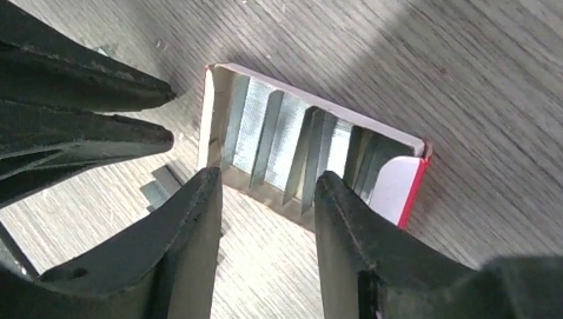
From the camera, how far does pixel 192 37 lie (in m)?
0.167

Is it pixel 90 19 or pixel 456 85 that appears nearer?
pixel 456 85

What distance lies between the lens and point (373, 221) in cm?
10.2

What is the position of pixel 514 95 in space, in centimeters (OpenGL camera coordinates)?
(5.5, 1.5, -11.9)

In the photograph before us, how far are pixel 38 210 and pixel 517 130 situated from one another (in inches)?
9.61

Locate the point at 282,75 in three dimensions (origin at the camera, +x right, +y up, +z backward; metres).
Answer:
(0.000, 0.025, -0.153)

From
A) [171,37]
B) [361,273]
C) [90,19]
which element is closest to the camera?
[361,273]

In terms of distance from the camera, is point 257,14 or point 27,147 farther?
point 257,14

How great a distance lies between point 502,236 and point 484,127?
30 millimetres

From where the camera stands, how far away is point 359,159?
14.6cm

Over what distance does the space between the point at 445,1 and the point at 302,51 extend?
43mm

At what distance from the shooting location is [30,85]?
14.7 centimetres

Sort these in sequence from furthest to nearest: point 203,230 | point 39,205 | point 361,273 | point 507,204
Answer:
point 39,205, point 507,204, point 203,230, point 361,273

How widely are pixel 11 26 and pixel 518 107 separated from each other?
0.423 feet

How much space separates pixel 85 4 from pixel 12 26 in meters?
0.066

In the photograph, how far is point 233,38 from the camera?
15.7cm

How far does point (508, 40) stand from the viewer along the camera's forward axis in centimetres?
11.5

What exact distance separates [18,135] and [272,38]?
0.074 metres

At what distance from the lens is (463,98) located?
12.6 cm

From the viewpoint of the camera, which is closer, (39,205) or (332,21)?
(332,21)

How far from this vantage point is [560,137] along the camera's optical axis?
0.383 feet

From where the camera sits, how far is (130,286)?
63mm

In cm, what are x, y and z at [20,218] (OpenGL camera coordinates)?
(-14.9, -3.3, -29.1)
